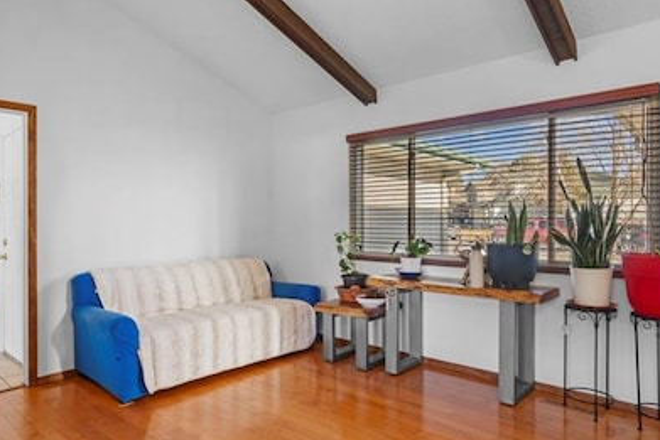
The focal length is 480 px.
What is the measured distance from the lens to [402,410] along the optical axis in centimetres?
307

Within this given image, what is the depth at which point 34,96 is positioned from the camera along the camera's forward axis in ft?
11.4

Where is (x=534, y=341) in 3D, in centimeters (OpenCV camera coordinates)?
(145, 87, 346)

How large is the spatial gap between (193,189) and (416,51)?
2.36 m

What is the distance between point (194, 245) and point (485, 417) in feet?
9.52

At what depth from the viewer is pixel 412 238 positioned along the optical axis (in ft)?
13.8

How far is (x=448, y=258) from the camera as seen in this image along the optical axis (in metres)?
3.97

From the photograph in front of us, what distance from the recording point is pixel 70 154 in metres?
3.65

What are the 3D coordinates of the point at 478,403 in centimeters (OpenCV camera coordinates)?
(97, 122, 319)

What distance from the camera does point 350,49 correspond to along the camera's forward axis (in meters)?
3.92

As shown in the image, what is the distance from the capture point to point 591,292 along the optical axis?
9.57 feet

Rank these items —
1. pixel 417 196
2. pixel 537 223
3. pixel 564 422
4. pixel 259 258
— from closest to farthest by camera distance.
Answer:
1. pixel 564 422
2. pixel 537 223
3. pixel 417 196
4. pixel 259 258

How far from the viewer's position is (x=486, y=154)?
373 cm

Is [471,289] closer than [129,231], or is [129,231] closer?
[471,289]

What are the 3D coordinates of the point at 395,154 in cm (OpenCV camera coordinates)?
(58, -59, 429)

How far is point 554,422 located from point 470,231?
147 cm

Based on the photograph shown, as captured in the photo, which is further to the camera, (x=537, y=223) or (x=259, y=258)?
(x=259, y=258)

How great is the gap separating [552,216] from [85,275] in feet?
11.5

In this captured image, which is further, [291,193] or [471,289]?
[291,193]

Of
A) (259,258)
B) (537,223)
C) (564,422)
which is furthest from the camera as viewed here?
(259,258)

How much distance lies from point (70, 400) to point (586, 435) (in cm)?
325

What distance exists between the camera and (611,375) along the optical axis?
124 inches

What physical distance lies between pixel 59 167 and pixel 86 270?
0.84 meters
